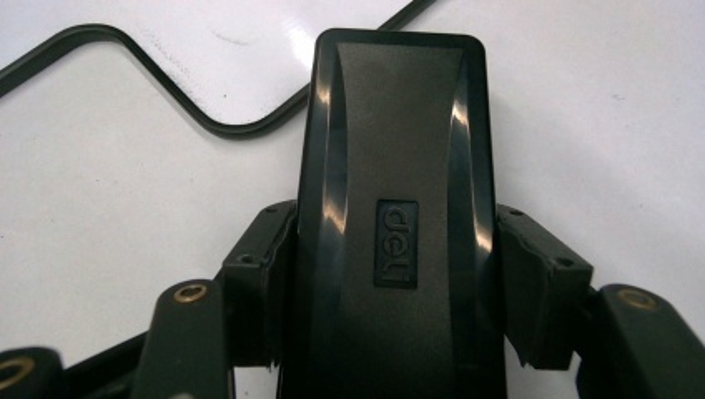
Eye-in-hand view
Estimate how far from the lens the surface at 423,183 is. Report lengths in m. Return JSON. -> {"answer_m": 0.08}
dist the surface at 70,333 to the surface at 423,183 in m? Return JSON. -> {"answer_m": 0.11}
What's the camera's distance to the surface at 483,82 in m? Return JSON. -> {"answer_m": 0.09}
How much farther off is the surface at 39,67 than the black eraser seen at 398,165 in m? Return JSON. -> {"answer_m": 0.05}
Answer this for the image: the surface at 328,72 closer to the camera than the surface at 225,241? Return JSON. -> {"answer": true}
